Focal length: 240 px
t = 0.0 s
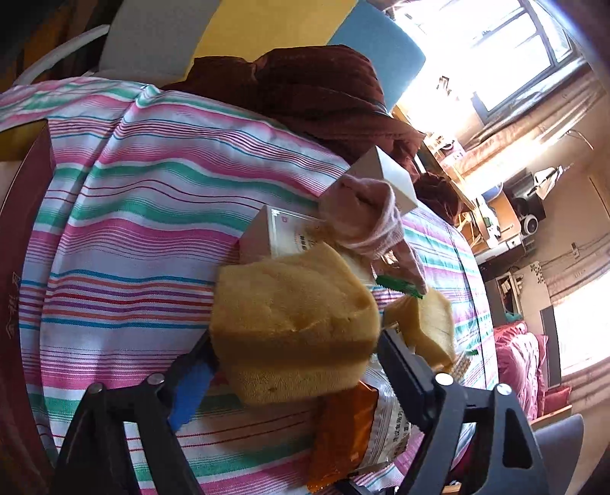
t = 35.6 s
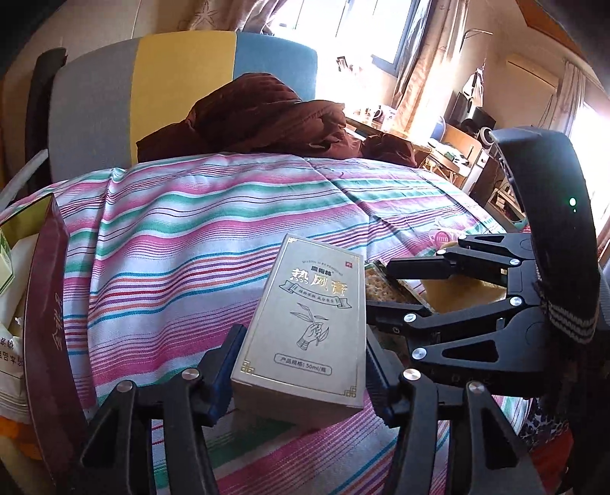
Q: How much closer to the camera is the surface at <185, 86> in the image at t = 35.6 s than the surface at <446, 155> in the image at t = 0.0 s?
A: 0.463 m
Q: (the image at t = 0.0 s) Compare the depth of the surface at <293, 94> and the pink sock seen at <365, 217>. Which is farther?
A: the surface at <293, 94>
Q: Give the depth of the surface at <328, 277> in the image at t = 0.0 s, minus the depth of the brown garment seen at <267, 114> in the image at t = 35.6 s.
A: -0.213 m
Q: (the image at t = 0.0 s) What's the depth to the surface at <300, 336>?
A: around 0.084 m
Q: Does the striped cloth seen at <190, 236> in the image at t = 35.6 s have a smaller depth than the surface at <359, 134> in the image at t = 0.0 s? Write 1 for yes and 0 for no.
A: 1
